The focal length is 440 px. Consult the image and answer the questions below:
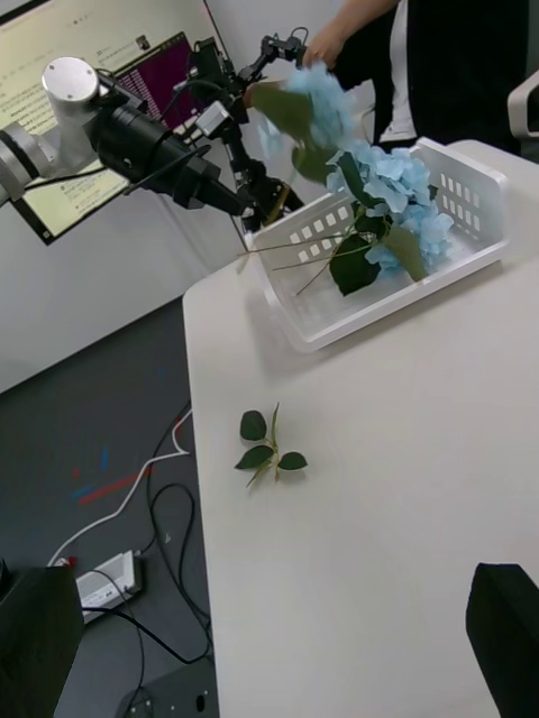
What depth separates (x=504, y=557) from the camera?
40.1 cm

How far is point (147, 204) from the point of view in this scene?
230.8cm

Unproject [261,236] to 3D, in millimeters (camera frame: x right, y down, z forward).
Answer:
(-5, -232, 821)

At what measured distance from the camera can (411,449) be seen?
0.516 meters

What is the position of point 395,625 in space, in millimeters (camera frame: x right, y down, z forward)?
(122, 244, 402)

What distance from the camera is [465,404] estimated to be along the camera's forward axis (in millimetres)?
524

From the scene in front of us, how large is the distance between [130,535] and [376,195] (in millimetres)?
1463

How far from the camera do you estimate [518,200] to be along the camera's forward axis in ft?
2.412

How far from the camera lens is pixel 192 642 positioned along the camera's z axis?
1.244m

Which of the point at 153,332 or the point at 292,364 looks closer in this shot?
the point at 292,364

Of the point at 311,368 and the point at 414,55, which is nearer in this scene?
the point at 311,368

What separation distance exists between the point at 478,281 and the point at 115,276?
2.234 meters

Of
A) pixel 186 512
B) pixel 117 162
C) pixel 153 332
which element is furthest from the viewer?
pixel 153 332

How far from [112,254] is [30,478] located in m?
1.233

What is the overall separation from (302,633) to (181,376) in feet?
5.836

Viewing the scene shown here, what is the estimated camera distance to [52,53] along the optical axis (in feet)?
5.285

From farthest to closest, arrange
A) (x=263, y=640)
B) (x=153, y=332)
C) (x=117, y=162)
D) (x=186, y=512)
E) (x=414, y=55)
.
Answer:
(x=153, y=332) > (x=186, y=512) > (x=414, y=55) > (x=117, y=162) > (x=263, y=640)

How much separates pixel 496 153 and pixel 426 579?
829 mm

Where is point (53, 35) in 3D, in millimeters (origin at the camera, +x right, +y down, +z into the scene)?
(-768, -1190, 1595)

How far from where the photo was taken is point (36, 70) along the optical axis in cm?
161.0

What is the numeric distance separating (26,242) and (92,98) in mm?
2002

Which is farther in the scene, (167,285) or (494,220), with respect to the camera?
(167,285)

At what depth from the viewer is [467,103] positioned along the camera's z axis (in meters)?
1.200
